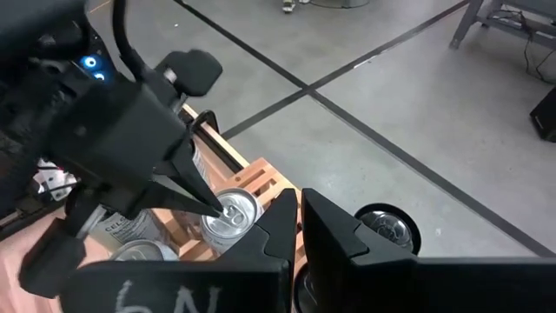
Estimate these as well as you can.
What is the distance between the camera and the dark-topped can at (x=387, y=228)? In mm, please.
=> 228 mm.
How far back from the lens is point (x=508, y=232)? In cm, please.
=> 140.6 cm.
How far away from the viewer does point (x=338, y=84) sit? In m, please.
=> It's about 2.185 m away.
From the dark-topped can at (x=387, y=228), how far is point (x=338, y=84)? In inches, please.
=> Roughly 82.0 in in a straight line.
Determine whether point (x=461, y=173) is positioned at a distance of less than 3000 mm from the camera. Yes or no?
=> Yes.
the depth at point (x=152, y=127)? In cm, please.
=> About 14.2 cm.
